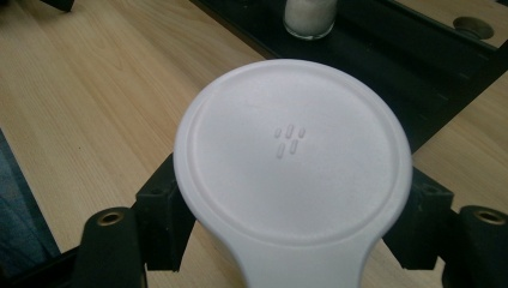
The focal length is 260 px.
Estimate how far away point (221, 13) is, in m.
0.327
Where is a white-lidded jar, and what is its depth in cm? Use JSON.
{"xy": [309, 15], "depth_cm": 27.1}
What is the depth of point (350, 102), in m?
0.070
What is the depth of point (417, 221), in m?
0.068
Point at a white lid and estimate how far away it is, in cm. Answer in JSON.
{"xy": [294, 155], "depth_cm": 6.5}
